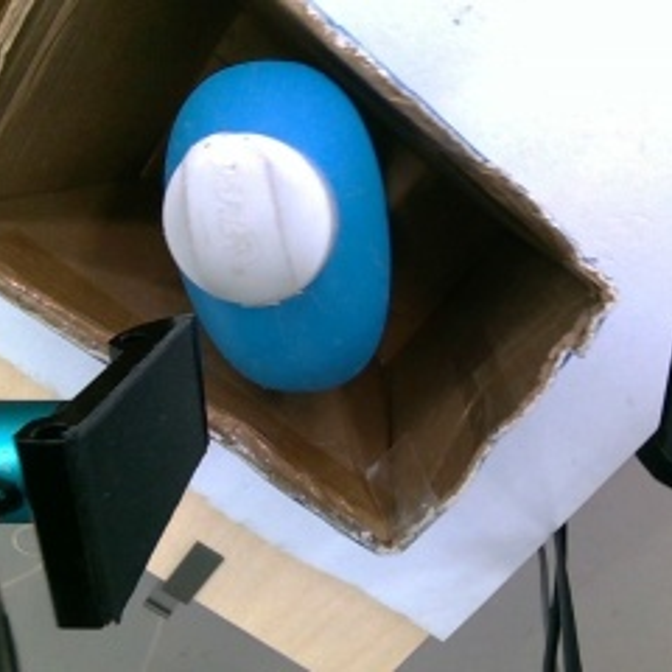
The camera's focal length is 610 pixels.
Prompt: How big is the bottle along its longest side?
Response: 3.2 in.

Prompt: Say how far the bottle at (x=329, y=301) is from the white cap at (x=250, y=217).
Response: 1.4 in.

